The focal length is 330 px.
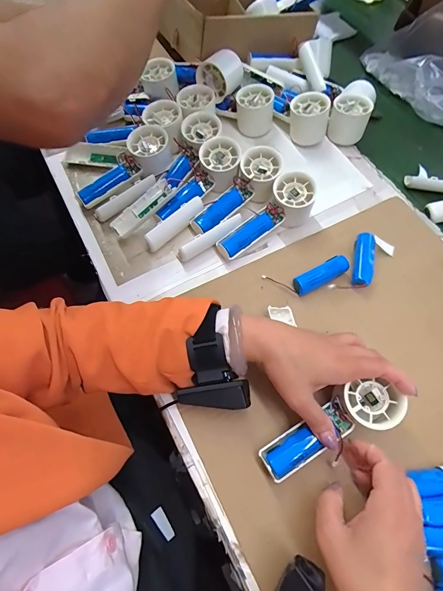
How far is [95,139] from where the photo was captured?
505 millimetres

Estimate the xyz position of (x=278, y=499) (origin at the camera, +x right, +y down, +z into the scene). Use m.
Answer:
(0.056, 0.199, 0.324)

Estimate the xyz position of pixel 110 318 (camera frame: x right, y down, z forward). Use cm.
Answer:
(-10.7, 2.2, 31.8)

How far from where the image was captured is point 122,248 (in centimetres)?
44.4

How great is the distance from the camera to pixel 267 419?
355mm

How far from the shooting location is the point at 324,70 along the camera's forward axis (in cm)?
56.7

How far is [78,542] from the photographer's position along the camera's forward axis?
0.265 meters

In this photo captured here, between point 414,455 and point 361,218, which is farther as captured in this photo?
point 361,218

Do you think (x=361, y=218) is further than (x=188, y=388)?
Yes

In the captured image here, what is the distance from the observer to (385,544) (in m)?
0.241

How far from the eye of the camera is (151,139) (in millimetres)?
464

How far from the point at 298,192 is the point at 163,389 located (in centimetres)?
30.0

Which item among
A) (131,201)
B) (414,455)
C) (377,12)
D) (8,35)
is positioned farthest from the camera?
(377,12)

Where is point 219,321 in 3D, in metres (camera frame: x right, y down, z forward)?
(-0.002, 0.024, 0.314)

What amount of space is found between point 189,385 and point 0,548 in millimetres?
180

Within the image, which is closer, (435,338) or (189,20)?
(435,338)

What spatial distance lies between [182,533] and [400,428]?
0.969 ft

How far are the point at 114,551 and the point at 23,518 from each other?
0.103 metres

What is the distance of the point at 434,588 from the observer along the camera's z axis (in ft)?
0.952

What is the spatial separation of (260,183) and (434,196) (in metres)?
0.274

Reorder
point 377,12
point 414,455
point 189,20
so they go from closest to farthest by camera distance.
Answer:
point 414,455 < point 189,20 < point 377,12

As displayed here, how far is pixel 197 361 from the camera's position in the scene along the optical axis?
318 millimetres

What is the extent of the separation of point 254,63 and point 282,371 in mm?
515
